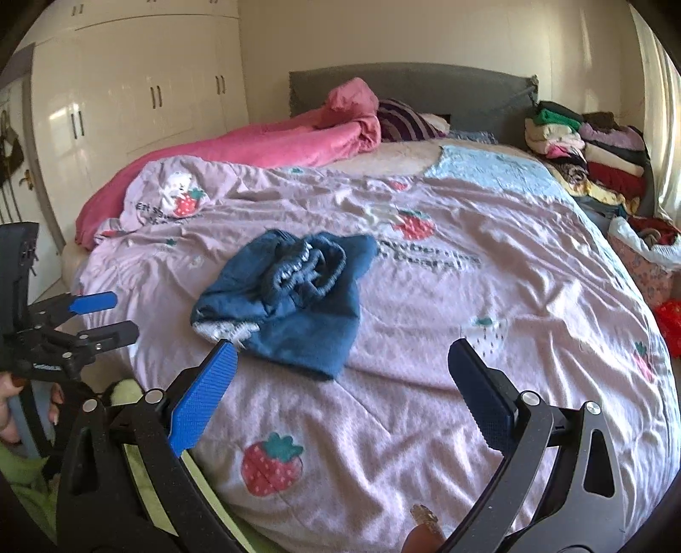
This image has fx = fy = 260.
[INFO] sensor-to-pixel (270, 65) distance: 204.1 centimetres
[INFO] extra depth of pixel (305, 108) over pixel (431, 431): 186.9 centimetres
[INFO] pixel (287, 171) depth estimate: 72.3 centimetres
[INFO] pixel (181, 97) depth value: 170.8 centimetres
